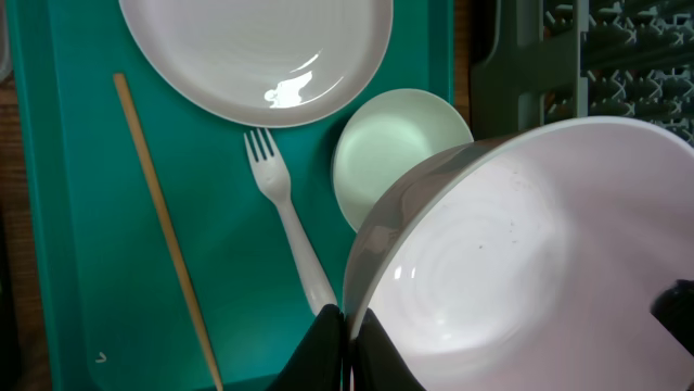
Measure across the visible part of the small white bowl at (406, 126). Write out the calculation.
Physical size ~ 10.7 cm
Edge pixels: (334, 188), (445, 101)
Size in the image = sqrt((445 - 334)**2 + (188 - 101)**2) = 141 px
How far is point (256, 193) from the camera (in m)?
0.27
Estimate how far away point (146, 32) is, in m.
0.23
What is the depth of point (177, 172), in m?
0.25
